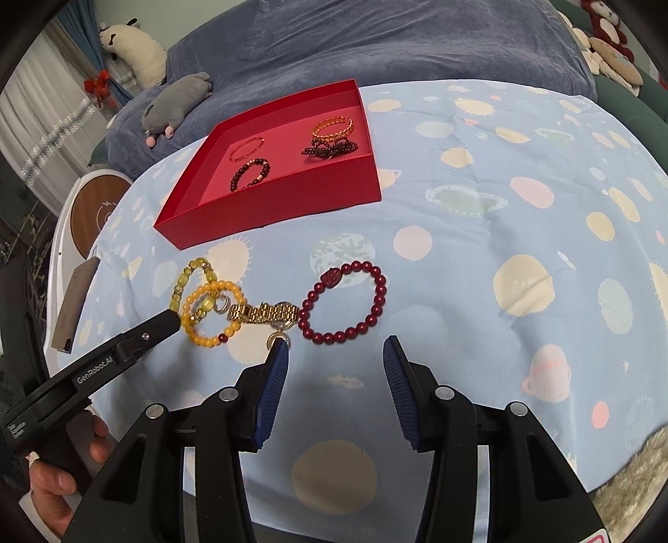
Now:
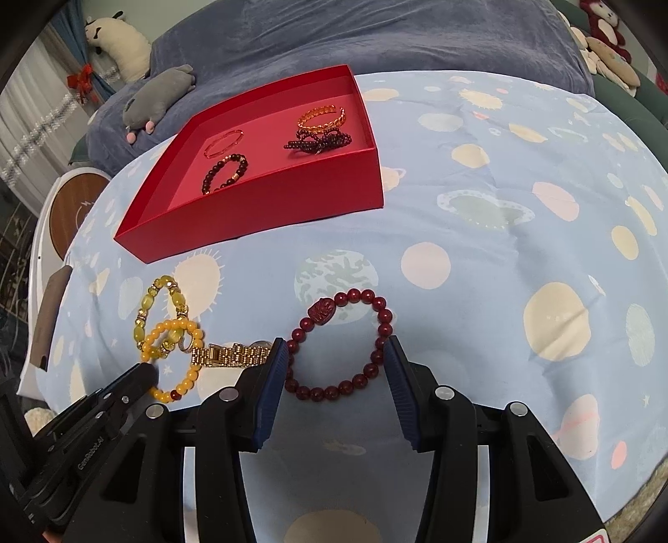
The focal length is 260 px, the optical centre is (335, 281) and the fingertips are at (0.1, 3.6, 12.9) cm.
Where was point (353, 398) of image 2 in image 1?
[356, 341]
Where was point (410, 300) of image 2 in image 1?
[399, 268]
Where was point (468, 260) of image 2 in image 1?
[447, 239]
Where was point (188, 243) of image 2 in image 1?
[219, 232]
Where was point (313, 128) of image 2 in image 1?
[325, 136]
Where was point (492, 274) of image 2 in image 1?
[467, 249]
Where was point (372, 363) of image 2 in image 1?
[371, 314]
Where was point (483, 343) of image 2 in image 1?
[458, 301]
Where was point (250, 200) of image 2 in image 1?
[272, 196]
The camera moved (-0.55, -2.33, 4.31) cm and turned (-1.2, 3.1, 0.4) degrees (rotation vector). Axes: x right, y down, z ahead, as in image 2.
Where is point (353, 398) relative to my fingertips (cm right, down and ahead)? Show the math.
Match in image 1: (356, 341)
Lens distortion: too large to triangulate
Estimated depth ≈ 12.1 cm
Right of the camera ≈ 0.9 cm
Down from the camera ≈ 5.9 cm
Offset = (right, down, depth) − fingertips = (0.9, 5.9, 12.1) − (0.1, 3.6, 12.9) = (0.8, 2.3, -0.8) cm
Between the fingers? no
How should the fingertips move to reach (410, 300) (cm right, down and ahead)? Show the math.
Match in image 1: (399, 268)
Lens distortion: small
With the camera's turn undone = (399, 268) rotated by (1.2, -3.1, -0.4) degrees = (384, 262)
Disparity in y = 262 − 300 = -38 px
Pixels from centre = 262 − 281 = -19 px
Depth = (focal length × move down − pixels from centre × move ahead) / disparity = (260 × (-2.33) − (-19) × 4.31) / (-38) = (-605.8 − (-81.89)) / (-38) = -523.91 / (-38) = 13.8 cm
Right of the camera ≈ 4.1 cm
Down from the camera ≈ 1.1 cm
Offset = (right, down, depth) − fingertips = (4.1, 1.1, 13.8) − (0.1, 3.6, 12.9) = (4.0, -2.5, 0.9) cm
Between the fingers? no
